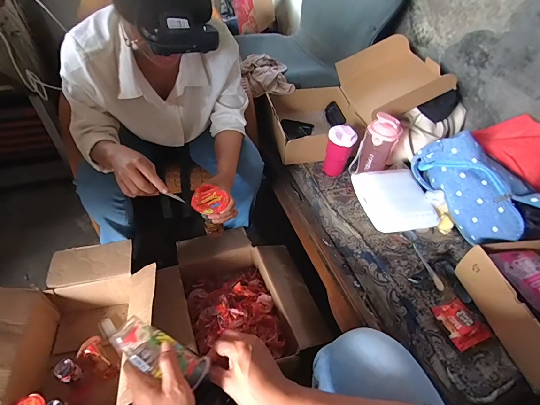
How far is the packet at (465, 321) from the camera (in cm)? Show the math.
Endpoints: (447, 302), (476, 345)
True span ≈ 10.2 cm
Span in the image = sqrt((476 - 447)^2 + (345 - 302)^2) = 52 px
Focal length ≈ 310 px
Distance from the camera = focal length * true span / span in the image = 310 * 10.2 / 52 = 60.8 cm
